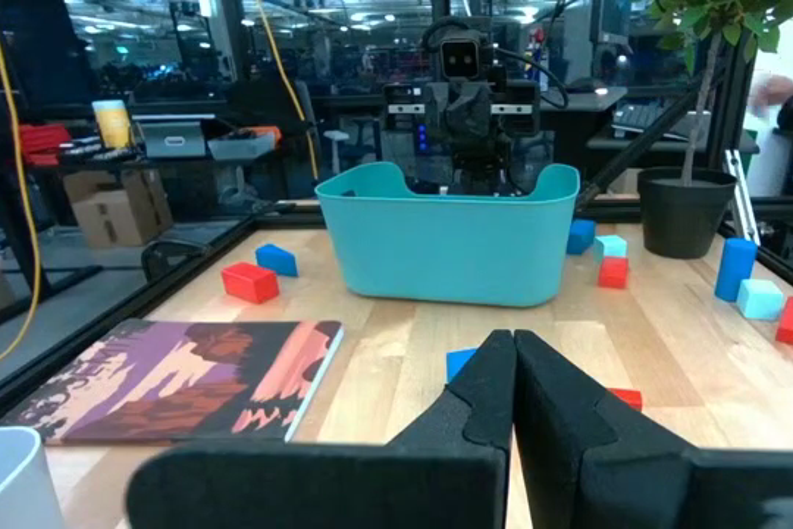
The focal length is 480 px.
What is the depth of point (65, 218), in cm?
357.4
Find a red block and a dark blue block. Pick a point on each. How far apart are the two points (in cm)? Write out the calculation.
Red block: at (250, 281), depth ~ 53.0 cm
Dark blue block: at (739, 252), depth ~ 49.8 cm
Gap across the image ~ 53.2 cm
Depth gap = 53.0 - 49.8 = 3.2 cm
Straight-line distance = sqrt(gap across the image**2 + depth gap**2) = sqrt(53.2**2 + 3.2**2) = 53.3 cm
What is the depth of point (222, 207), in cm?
359.7
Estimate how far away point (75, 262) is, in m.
3.037
